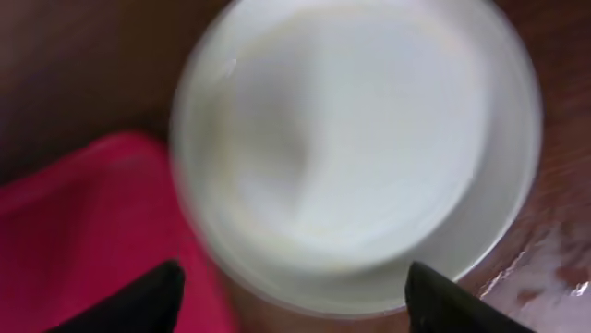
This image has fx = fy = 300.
Measured from the camera, the point at x=73, y=192 is 25.3 centimetres away.
Relative to the camera, the point at x=555, y=274 sits at a depth of 16.2 centimetres.
Of the point at x=168, y=211 and the point at x=416, y=195, the one farther from the camera is the point at x=168, y=211.
From the camera's viewpoint, the closer of the point at x=414, y=117 and the point at x=99, y=73 is the point at x=414, y=117.
From the look of it, the point at x=356, y=66 is 17.9 centimetres from the camera.
